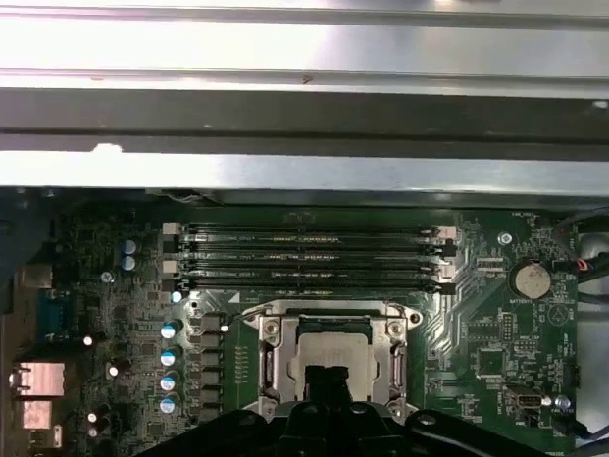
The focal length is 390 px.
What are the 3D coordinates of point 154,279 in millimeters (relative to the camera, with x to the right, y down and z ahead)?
(-86, 29, 220)

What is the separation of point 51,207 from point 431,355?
8.36 inches

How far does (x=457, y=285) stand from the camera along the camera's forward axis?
22.5 cm

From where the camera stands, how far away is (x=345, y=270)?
0.728ft

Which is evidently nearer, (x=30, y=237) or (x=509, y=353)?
(x=30, y=237)

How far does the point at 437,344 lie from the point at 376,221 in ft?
0.262

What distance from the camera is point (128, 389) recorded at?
21.9cm

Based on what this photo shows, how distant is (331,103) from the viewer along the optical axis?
0.240 feet

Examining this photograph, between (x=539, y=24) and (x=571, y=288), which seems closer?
(x=571, y=288)

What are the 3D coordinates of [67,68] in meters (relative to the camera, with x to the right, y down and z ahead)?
(-0.152, -0.103, 0.246)

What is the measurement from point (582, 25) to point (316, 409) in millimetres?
290

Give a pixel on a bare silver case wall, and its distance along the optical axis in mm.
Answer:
[302,170], 74 mm

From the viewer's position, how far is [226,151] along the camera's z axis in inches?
2.90

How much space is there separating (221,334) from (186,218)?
0.069 metres

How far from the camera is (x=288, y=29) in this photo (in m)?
0.251

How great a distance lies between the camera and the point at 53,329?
0.209 meters

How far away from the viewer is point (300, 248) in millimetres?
221

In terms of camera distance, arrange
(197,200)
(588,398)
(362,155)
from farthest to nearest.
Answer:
(588,398), (197,200), (362,155)
